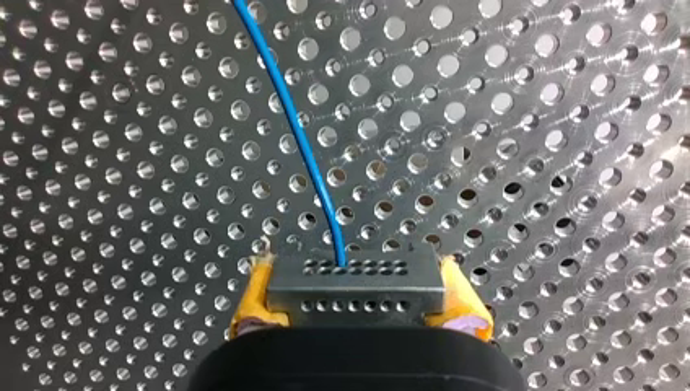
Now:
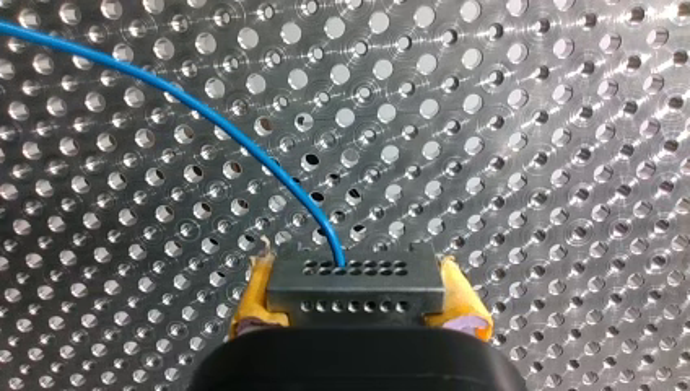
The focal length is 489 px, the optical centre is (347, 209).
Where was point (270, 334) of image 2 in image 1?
on the gripper
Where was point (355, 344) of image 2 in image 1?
on the gripper
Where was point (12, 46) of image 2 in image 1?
[468, 87]
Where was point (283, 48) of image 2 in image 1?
out of view
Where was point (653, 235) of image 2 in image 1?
out of view
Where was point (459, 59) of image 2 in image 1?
out of view
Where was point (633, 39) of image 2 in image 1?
out of view
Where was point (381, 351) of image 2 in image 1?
on the gripper
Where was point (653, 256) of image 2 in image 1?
out of view
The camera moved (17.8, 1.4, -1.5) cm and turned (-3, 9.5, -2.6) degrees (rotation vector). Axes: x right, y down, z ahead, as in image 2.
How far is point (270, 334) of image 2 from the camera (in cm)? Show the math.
In image 1: it moves with the camera, so can't triangulate
Depth ≈ 8.3 cm
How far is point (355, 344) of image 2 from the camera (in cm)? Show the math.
In image 1: it moves with the camera, so can't triangulate
Depth ≈ 8.1 cm
